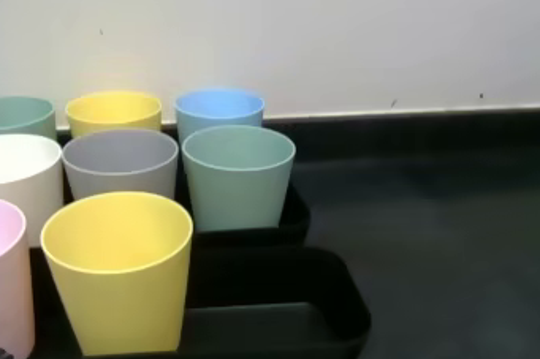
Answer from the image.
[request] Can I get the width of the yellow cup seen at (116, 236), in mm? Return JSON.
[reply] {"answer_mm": 63}
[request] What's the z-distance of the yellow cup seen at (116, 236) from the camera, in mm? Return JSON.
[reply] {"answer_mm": 287}
